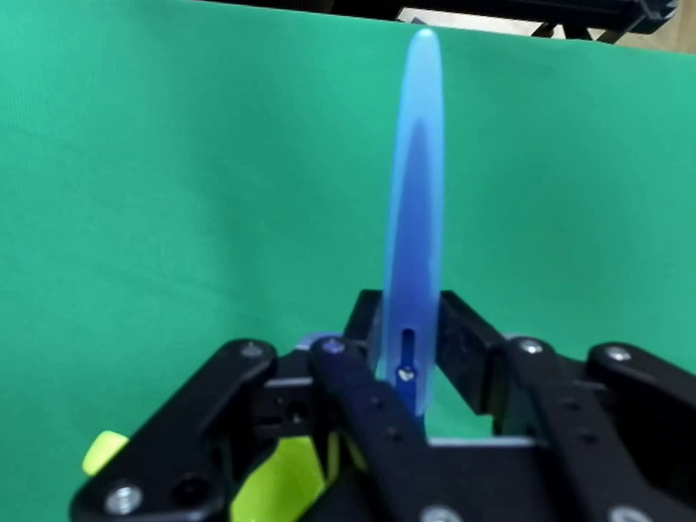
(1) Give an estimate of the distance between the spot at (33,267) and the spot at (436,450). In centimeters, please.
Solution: The straight-line distance between the spot at (33,267) and the spot at (436,450) is 26.7cm.
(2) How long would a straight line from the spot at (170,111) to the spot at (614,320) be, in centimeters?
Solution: The distance from the spot at (170,111) to the spot at (614,320) is 35.3cm.
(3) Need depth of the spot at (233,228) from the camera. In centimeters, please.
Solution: The range from the camera to the spot at (233,228) is 32.9cm.
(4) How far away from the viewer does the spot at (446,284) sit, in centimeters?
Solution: From the viewpoint of this photo, the spot at (446,284) is 37.2cm away.
